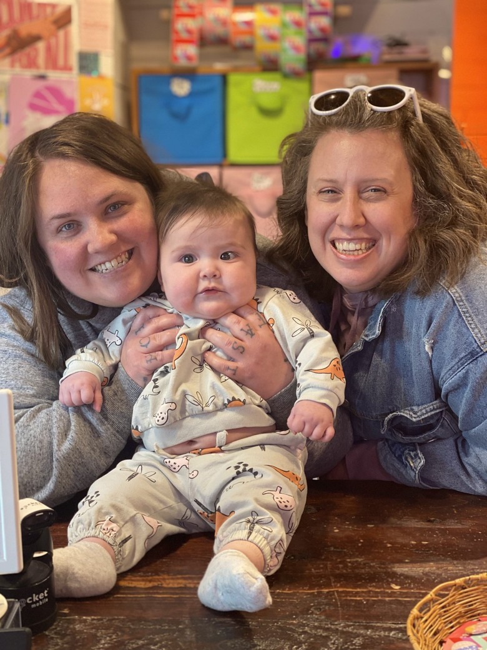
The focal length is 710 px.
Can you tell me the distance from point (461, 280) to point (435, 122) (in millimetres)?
404

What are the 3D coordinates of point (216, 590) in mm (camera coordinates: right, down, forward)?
(-43, 433, 1159)

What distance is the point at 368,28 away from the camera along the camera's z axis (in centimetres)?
503

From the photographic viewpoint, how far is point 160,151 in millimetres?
4672

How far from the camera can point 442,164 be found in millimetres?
1662

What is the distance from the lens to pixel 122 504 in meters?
1.38

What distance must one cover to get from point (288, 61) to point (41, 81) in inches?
61.6

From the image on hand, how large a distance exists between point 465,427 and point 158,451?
0.69 meters

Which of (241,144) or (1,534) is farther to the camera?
(241,144)

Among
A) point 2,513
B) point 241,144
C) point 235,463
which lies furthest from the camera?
point 241,144

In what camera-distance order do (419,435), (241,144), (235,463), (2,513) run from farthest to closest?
(241,144) → (419,435) → (235,463) → (2,513)

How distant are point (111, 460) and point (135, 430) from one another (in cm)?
12

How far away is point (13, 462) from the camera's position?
994 millimetres

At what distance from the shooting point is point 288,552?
1408 millimetres

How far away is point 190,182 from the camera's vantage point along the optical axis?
5.65ft

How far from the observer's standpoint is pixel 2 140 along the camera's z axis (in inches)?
179

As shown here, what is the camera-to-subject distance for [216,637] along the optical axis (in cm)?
114

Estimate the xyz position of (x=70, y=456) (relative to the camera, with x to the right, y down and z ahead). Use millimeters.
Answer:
(-375, 285, 1544)

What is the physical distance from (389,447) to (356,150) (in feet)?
2.38

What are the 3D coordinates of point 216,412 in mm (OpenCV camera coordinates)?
(-56, 185, 1508)

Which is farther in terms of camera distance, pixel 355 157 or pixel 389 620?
pixel 355 157

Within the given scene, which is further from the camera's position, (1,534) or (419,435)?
(419,435)

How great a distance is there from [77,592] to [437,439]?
0.90 metres
